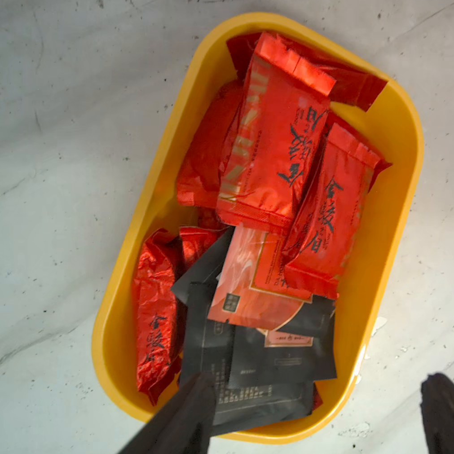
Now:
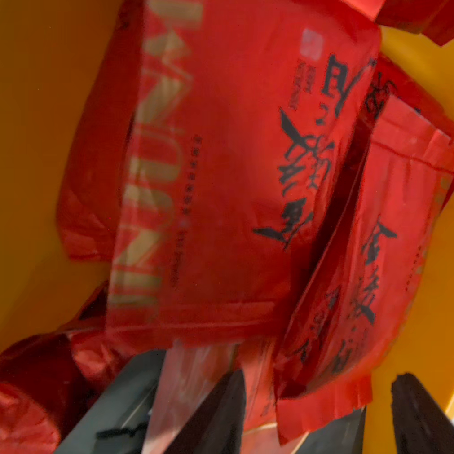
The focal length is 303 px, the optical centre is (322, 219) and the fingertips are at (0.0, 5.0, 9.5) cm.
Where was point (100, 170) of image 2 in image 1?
[209, 152]
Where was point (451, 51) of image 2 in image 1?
[369, 114]
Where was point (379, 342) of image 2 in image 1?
[337, 247]
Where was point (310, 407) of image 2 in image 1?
[302, 272]
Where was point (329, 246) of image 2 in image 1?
[310, 188]
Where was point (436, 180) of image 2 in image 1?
[363, 168]
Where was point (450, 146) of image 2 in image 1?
[368, 152]
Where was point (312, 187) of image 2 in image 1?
[302, 159]
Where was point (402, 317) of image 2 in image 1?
[349, 240]
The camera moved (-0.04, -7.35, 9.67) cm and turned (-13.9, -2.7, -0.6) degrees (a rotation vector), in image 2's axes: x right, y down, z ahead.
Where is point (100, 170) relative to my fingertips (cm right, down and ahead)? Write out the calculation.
Same point in image 1: (209, 152)
Lens distortion: small
With the camera's turn undone = (209, 152) rotated by (13.9, 2.7, 0.6) degrees = (217, 70)
Disparity in x = 217 − 100 = 117 px
Pixels from centre = 217 − 322 = -105 px
Depth = (focal length × move right − pixels from centre × move ahead) ÷ disparity = (303 × (-0.04) − (-105) × 9.67) ÷ 117 = (-12.12 − (-1015.35)) ÷ 117 = 1003.23 ÷ 117 = 8.6 cm
Right of the camera = (x − centre x) × depth ÷ focal length = (100 − 322) × 8.6 ÷ 303 = -6.3 cm
Down from the camera = (y − centre y) × depth ÷ focal length = (170 − 219) × 8.6 ÷ 303 = -1.4 cm
Offset = (right, down, depth) − fingertips = (-6.3, -1.4, 8.6) − (0.0, 5.0, 9.5) = (-6.3, -6.4, -0.9) cm
Between the fingers? no
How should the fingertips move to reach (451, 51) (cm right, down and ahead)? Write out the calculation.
Same point in image 1: (369, 114)
Lens distortion: small
With the camera's turn undone = (369, 114) rotated by (13.9, 2.7, 0.6) degrees = (392, 21)
Disparity in x = 392 − 451 = -59 px
Pixels from centre = 392 − 322 = 70 px
Depth = (focal length × move right − pixels from centre × move ahead) ÷ disparity = (303 × (-0.04) − 70 × 9.67) ÷ (-59) = (-12.12 − 676.9) ÷ (-59) = -689.02 ÷ (-59) = 11.7 cm
Right of the camera ≈ 5.0 cm
Down from the camera ≈ -6.1 cm
Offset = (right, down, depth) − fingertips = (5.0, -6.1, 11.7) − (0.0, 5.0, 9.5) = (5.0, -11.1, 2.2) cm
Between the fingers? no
